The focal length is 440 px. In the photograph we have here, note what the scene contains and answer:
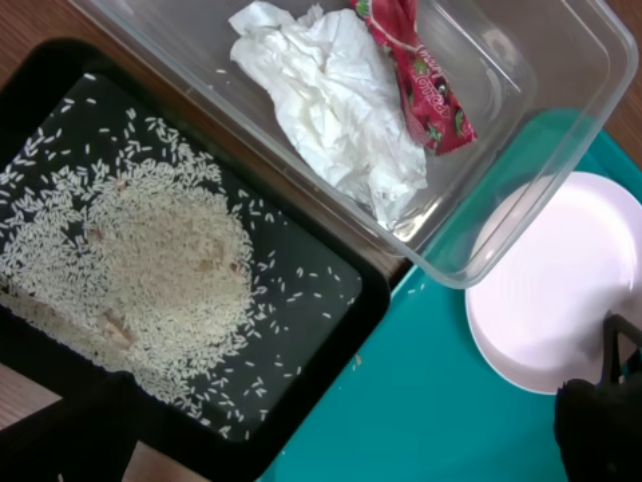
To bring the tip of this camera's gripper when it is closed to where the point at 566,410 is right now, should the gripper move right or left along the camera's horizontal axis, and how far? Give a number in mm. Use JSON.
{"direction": "right", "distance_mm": 47}

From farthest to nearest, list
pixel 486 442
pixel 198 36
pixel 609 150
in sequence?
pixel 486 442 > pixel 609 150 > pixel 198 36

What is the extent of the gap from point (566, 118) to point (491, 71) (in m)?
0.082

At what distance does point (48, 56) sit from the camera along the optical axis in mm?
289

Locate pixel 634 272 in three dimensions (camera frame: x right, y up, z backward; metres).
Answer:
(0.280, -0.028, -0.367)

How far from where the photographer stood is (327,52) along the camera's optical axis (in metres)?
0.287

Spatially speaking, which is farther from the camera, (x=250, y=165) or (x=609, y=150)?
(x=609, y=150)

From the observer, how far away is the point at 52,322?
0.313 meters

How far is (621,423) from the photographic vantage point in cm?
7.0

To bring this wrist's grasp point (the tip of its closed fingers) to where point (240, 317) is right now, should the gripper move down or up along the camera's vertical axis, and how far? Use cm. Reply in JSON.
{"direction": "down", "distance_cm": 2.4}

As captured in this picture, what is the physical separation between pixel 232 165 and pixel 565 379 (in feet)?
1.103

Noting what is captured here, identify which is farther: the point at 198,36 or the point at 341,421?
the point at 341,421

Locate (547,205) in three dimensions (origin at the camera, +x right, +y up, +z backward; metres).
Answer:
(0.190, 0.030, -0.351)

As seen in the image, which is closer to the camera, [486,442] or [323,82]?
[323,82]

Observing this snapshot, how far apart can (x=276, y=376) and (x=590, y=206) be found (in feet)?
0.974

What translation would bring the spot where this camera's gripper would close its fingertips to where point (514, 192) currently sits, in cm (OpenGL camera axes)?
(11.8, 6.5, -17.5)

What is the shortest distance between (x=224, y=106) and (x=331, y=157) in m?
0.077

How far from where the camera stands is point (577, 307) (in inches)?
14.40

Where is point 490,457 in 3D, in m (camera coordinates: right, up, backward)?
(0.151, -0.193, -0.375)

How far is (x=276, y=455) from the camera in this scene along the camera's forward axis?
1.070 feet

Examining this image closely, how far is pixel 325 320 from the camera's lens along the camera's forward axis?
0.342 meters

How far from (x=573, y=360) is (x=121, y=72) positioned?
1.402 ft

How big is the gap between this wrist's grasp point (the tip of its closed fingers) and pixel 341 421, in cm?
28.1

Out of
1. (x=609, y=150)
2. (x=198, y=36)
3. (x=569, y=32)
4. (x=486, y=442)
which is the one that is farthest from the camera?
(x=486, y=442)

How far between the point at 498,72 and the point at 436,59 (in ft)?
0.170

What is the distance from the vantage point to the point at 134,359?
32.3cm

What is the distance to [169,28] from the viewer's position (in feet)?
0.995
